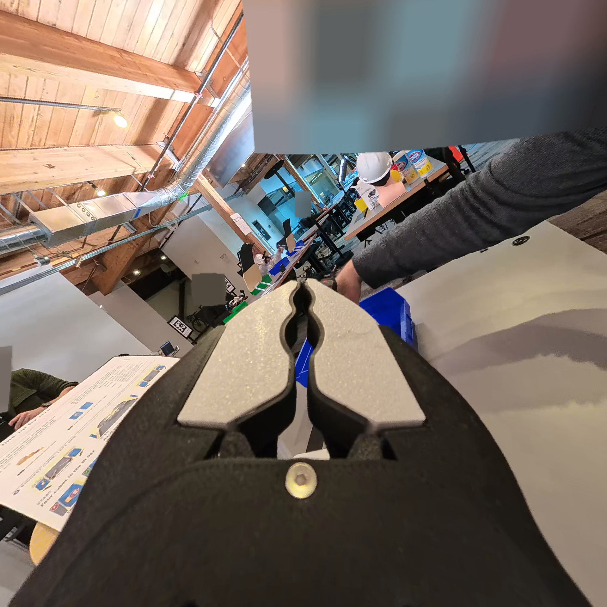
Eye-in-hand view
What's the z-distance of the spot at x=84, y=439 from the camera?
40.1 centimetres
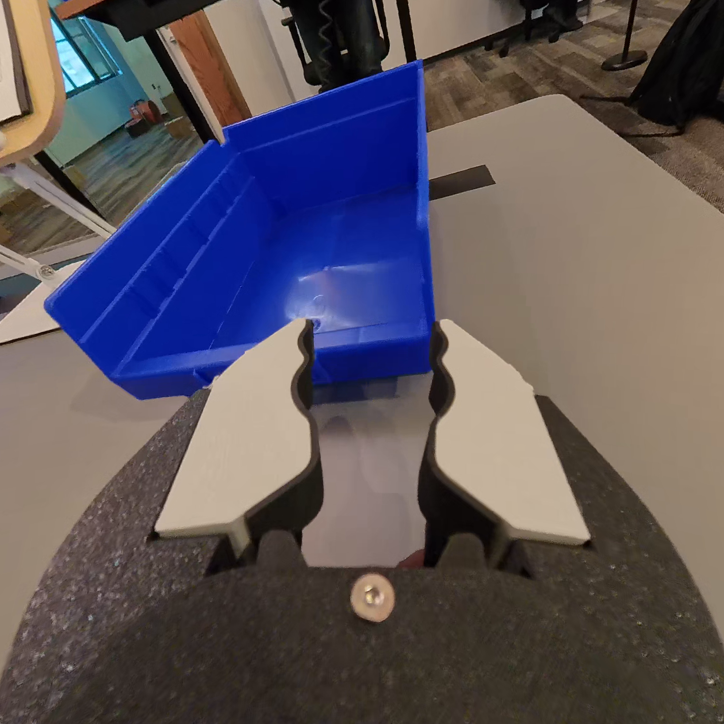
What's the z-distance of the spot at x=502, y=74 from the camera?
273.3 centimetres
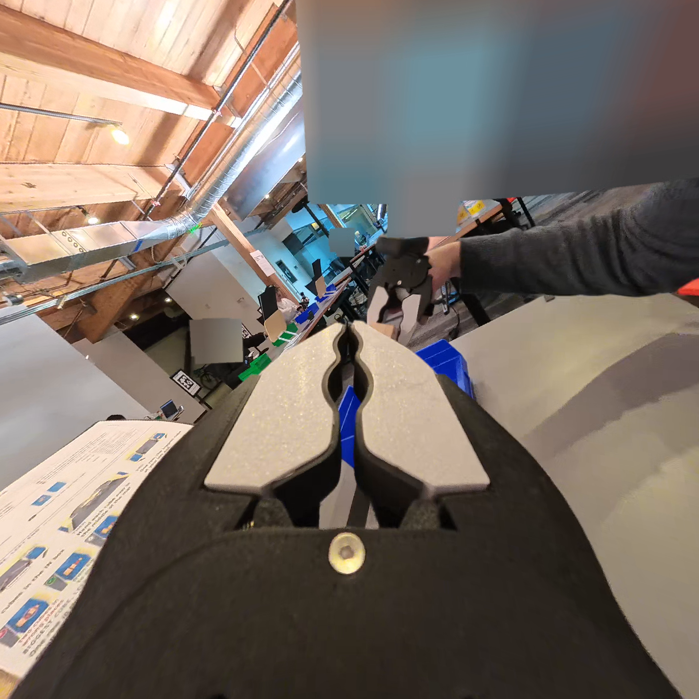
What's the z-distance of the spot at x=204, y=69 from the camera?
318.3 centimetres
